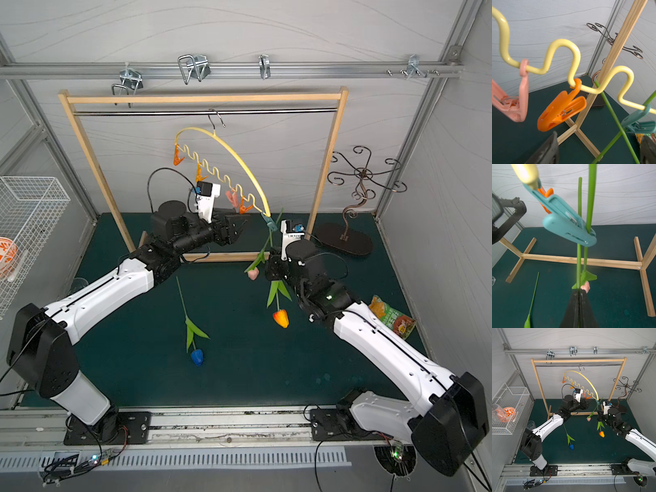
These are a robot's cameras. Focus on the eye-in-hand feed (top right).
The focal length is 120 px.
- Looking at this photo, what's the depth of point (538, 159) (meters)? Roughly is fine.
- ~0.07 meters.
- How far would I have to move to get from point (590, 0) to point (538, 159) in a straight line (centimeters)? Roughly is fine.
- ~54 centimeters.
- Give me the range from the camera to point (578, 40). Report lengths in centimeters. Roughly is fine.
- ~57 centimeters.
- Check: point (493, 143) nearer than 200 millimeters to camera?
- No.
